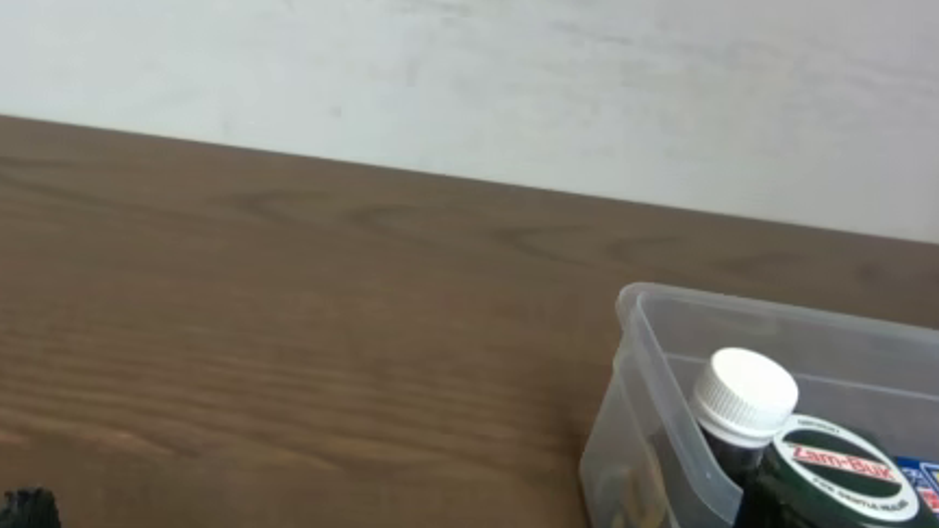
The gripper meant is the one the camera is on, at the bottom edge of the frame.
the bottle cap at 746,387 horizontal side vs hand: right
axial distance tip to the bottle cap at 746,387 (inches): 4.8
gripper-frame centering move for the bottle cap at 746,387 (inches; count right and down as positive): 4.8, 2.5
